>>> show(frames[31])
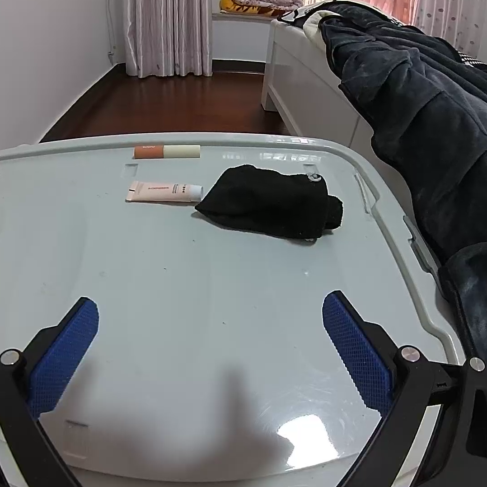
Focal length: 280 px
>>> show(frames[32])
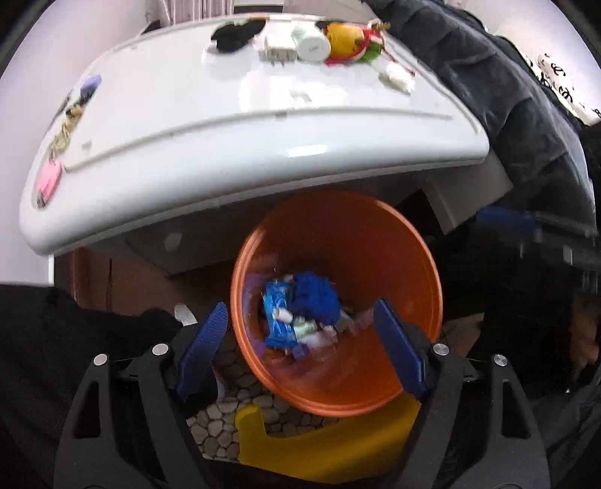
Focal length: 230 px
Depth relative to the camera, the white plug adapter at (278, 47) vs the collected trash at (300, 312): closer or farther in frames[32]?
closer

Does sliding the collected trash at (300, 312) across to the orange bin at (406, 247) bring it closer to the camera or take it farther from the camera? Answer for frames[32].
closer

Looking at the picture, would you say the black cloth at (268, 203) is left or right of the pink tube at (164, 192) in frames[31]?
right

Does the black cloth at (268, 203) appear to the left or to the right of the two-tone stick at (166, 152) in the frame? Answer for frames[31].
right

